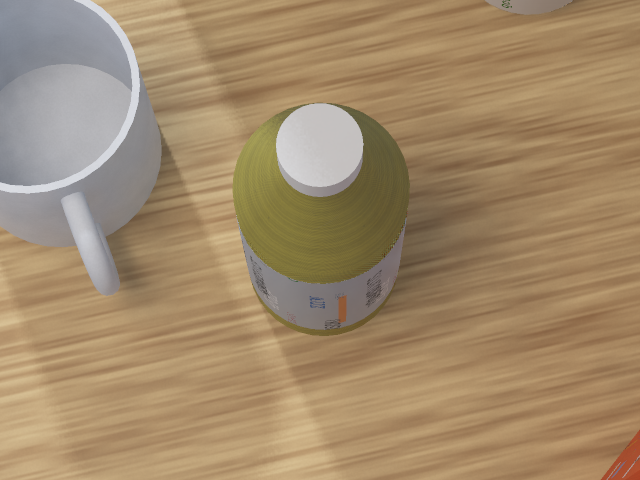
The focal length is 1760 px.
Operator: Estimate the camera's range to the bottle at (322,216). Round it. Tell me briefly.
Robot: About 25 inches from the camera.
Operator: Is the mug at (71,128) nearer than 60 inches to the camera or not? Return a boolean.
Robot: true
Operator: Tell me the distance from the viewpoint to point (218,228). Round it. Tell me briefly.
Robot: 31 inches or so.
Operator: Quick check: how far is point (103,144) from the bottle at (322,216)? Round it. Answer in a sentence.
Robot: It comes to 7 inches.
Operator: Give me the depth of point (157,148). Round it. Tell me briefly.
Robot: 30 inches, roughly.
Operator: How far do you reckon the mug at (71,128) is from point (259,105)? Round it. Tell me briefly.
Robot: approx 3 inches
